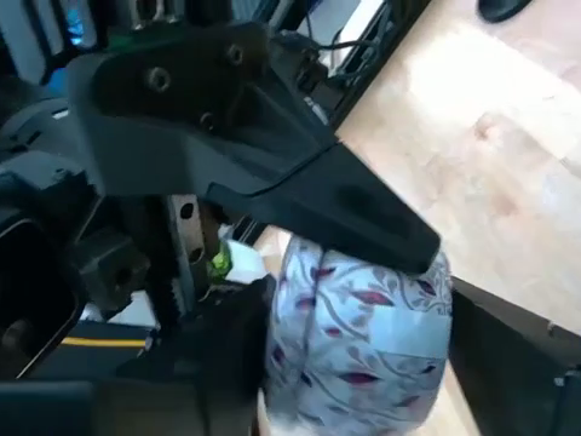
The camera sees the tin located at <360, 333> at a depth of 79 millimeters.
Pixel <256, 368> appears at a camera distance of 89 millimeters.
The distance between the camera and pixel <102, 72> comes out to 80 millimeters.
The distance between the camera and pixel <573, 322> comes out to 256 millimeters.
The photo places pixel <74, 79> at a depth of 79 millimeters.
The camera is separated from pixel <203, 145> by 87 millimeters.
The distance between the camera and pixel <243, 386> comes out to 80 millimeters.
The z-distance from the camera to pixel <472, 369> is 82 millimeters.
